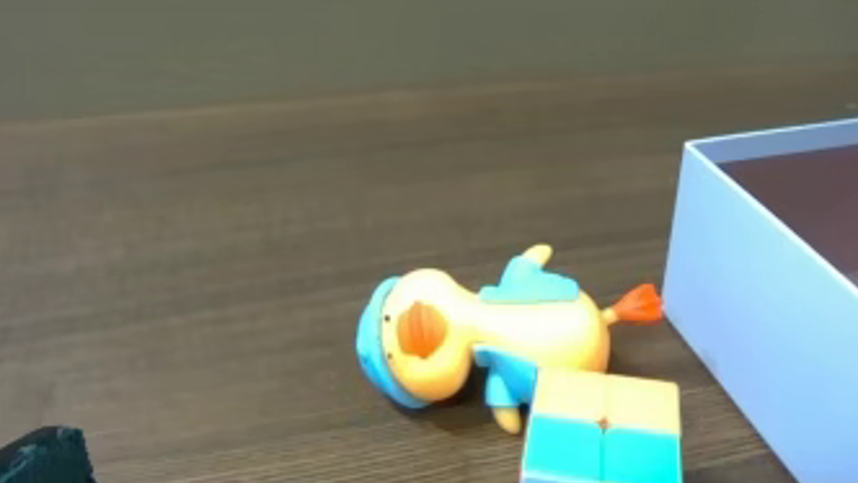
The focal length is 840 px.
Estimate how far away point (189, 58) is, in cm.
58.7
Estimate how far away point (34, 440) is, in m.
0.086
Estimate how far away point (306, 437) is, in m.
0.330
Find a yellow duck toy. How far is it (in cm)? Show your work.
Position in the image: (523, 326)
Edges: (364, 371), (660, 312)
Size in pixels = sqrt((660 - 364)^2 + (371 - 312)^2) = 302 px
Actual size ≈ 12.3 cm
Distance from the camera = focal length * actual size / size in pixels = 840 * 12.3 / 302 = 34.2 cm
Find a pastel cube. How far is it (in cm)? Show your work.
Position in the image: (642, 401)
Edges: (608, 400), (678, 408)
Size in pixels = sqrt((678 - 608)^2 + (408 - 400)^2) = 70 px
Actual size ≈ 2.3 cm
Distance from the camera = focal length * actual size / size in pixels = 840 * 2.3 / 70 = 27.6 cm
